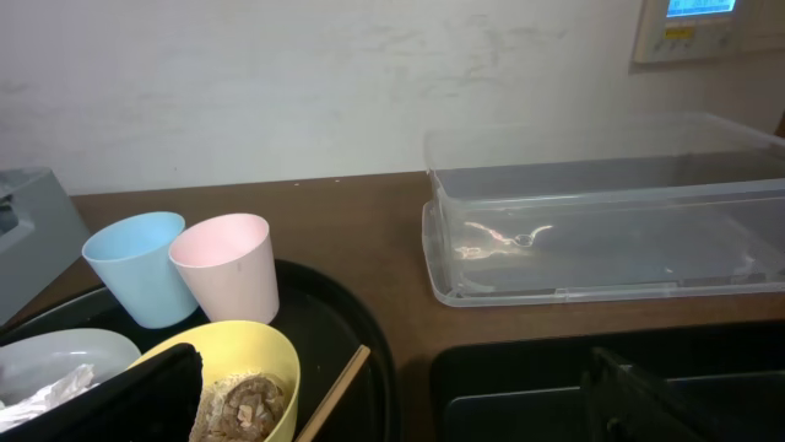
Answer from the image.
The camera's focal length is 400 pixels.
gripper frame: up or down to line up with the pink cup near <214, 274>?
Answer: down
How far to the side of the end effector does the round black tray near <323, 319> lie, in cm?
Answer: left 5.7
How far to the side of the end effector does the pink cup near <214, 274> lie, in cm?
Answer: left 12.8
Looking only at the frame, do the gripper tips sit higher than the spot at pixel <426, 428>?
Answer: yes
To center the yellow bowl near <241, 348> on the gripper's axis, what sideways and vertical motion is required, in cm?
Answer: left 10.7; down 13.1
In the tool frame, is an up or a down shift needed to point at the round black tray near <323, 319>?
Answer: down
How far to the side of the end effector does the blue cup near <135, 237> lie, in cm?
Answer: left 23.2
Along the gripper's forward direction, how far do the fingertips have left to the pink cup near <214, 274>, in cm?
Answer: 17.3
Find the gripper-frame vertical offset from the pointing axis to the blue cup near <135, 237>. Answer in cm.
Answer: down 9.3
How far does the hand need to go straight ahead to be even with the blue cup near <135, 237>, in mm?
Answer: 247
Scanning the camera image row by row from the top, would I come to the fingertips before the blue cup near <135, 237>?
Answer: no
